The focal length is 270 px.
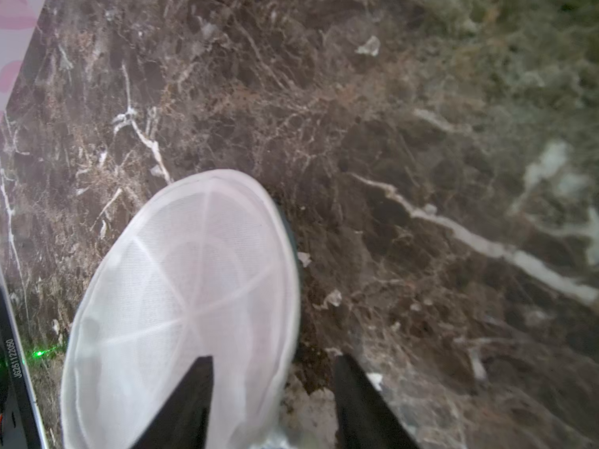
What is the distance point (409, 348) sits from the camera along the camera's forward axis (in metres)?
0.120

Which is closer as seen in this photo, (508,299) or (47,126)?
(508,299)

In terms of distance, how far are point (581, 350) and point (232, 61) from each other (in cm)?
20.2

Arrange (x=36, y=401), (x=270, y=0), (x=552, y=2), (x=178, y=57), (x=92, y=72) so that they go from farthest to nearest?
1. (x=36, y=401)
2. (x=92, y=72)
3. (x=178, y=57)
4. (x=270, y=0)
5. (x=552, y=2)

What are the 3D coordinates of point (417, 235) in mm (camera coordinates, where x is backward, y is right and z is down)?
(-121, 50, 4)

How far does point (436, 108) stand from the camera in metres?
0.120

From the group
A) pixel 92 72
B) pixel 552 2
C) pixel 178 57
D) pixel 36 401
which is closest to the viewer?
pixel 552 2

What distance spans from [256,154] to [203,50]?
85 millimetres

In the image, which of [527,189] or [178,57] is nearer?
[527,189]

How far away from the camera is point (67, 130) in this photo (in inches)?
9.50

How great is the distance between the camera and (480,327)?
4.40 inches

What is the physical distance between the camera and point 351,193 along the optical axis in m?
0.132

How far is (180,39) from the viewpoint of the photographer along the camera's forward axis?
18.2cm

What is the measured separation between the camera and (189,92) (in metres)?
0.176

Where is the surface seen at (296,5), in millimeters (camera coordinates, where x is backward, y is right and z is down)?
(-147, -3, -114)

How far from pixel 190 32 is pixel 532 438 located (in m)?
0.264

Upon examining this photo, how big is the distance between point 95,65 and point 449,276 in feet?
1.039

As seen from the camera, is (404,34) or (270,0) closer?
(404,34)

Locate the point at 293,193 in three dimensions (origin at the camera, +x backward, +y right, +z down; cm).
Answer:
(-14.4, -0.4, -1.6)

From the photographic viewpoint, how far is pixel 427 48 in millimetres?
122

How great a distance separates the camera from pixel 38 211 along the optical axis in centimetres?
26.1

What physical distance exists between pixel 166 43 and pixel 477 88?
7.89 inches

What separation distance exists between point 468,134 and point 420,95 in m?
0.025
